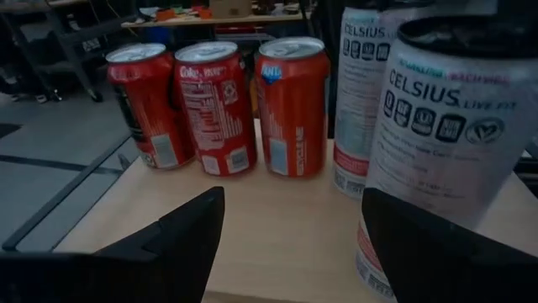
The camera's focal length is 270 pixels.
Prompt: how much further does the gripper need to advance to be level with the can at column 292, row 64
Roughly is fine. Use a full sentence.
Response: To be level with the can at column 292, row 64, the gripper must still advance 12 cm.

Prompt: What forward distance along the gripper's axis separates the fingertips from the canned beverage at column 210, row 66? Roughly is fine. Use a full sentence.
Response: Along the tool axis, the canned beverage at column 210, row 66 sits beyond the tool tip by 13 cm.

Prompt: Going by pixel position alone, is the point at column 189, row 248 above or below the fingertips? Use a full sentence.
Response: The point at column 189, row 248 appears below the fingertips in the shot.

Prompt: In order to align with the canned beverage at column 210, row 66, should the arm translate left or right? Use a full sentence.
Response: Horizontally, the canned beverage at column 210, row 66 is offset from the gripper to the left.

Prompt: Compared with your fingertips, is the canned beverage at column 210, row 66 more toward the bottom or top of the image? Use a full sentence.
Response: The canned beverage at column 210, row 66 is closer to the top edge than the fingertips.

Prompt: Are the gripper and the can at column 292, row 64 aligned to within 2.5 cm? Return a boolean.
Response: False

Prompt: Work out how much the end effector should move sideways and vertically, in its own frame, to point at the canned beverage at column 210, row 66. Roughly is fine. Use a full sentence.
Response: The alignment correction needed for the canned beverage at column 210, row 66 in the tool frame is 6 cm left and 5 cm up.

